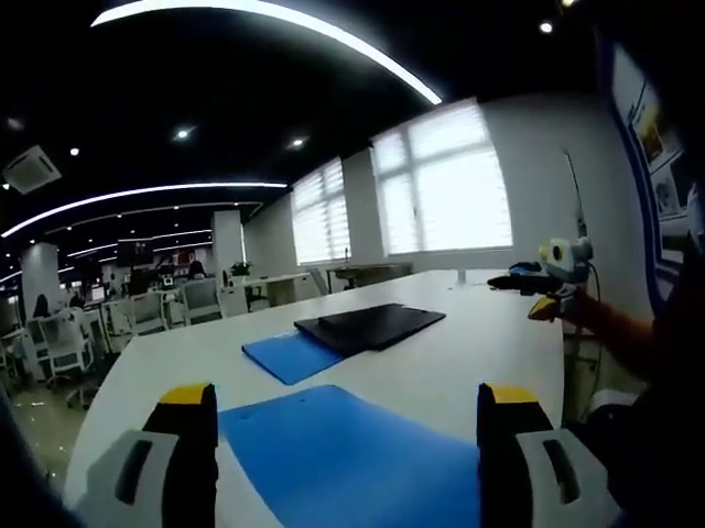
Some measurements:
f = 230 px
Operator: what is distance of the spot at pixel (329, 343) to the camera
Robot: About 515 millimetres
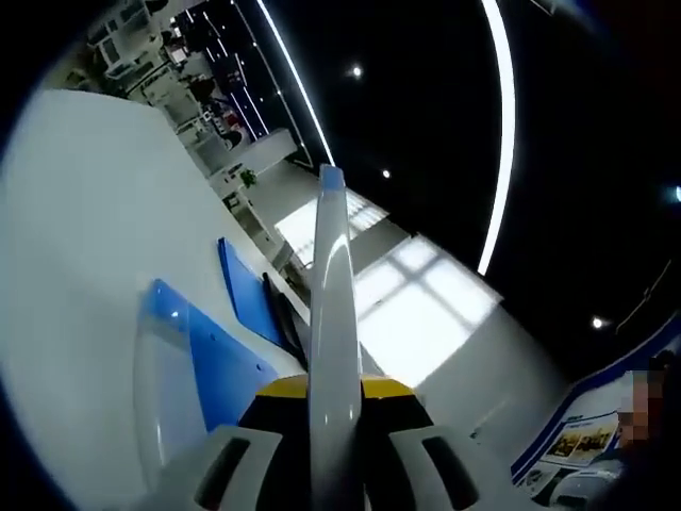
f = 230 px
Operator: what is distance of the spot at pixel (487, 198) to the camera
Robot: About 1995 millimetres
